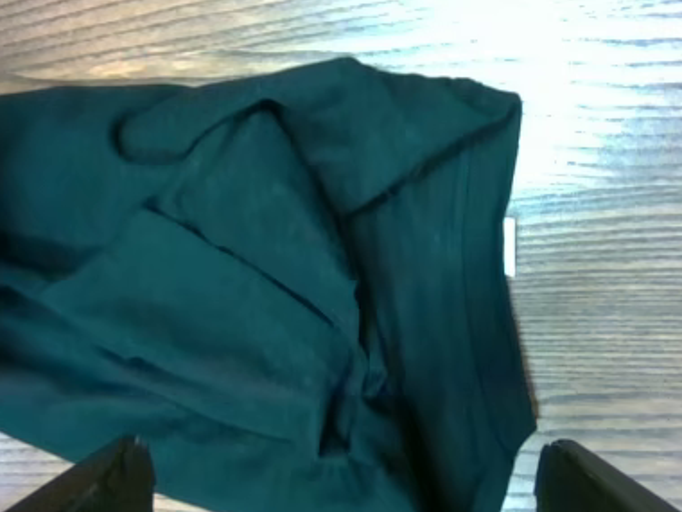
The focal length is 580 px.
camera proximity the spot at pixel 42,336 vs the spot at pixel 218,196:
The spot at pixel 218,196
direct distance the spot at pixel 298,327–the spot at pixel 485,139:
116 millimetres
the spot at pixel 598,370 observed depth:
261 millimetres
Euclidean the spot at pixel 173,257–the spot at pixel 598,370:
204 millimetres
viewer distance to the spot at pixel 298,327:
260 millimetres
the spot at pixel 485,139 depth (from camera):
253 millimetres
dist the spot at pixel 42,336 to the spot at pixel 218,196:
145 millimetres
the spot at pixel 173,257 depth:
279 millimetres
